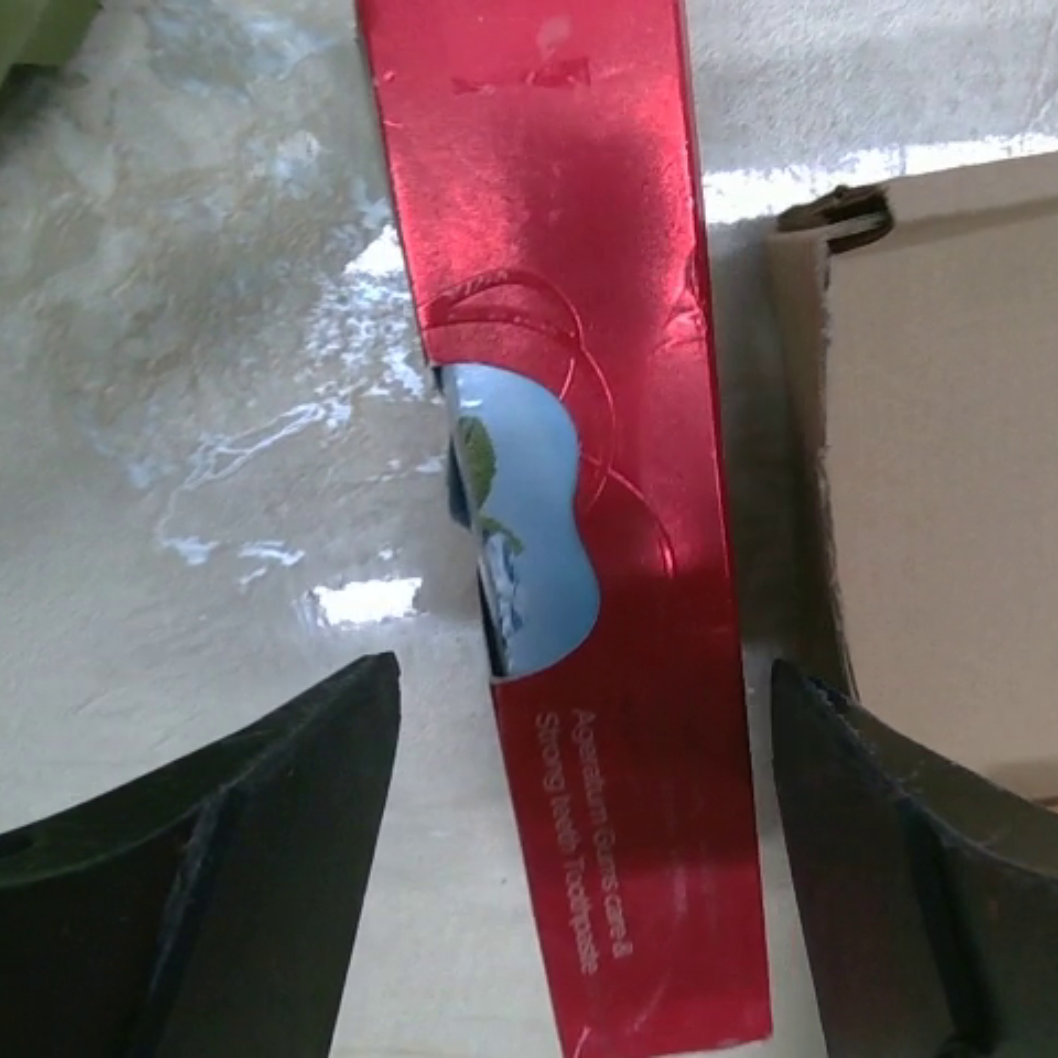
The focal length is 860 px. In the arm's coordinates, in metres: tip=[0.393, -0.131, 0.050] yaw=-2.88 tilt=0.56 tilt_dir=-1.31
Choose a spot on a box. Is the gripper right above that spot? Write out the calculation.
Box: pixel (534, 115)
Going straight down, the gripper lands at: (581, 677)
Offset right in the image ≈ -0.005 m
Offset up in the image ≈ 0.086 m
Image right, in the arm's axes = (cos(yaw), sin(yaw)) = (cos(-2.88), sin(-2.88)) = (-0.966, -0.259)
Image up, in the arm's axes = (-sin(yaw), cos(yaw)) = (0.259, -0.966)
Move = offset right × image right + offset up × image up = -0.005 × (-0.966, -0.259) + 0.086 × (0.259, -0.966) = (0.027, -0.082) m
Target = tip + move = (0.393, -0.131) + (0.027, -0.082) = (0.420, -0.213) m
Length of the move = √(0.027² + (-0.082)²) = 0.086 m
Lined up (within 0.02 m)? 0.086 ≥ 0.02, so no
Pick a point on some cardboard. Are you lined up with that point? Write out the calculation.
Cardboard: pixel (1052, 364)
Going straight down, the gripper lands at: (581, 677)
Offset right in the image ≈ 0.091 m
Offset up in the image ≈ 0.051 m
Image right, in the arm's axes = (cos(yaw), sin(yaw)) = (cos(-2.88), sin(-2.88)) = (-0.966, -0.259)
Image up, in the arm's axes = (-sin(yaw), cos(yaw)) = (0.259, -0.966)
Move = offset right × image right + offset up × image up = 0.091 × (-0.966, -0.259) + 0.051 × (0.259, -0.966) = (-0.075, -0.073) m
Target = tip + move = (0.393, -0.131) + (-0.075, -0.073) = (0.318, -0.204) m
Length of the move = √((-0.075)² + (-0.073)²) = 0.105 m
Lined up (within 0.02 m)? 0.105 ≥ 0.02, so no
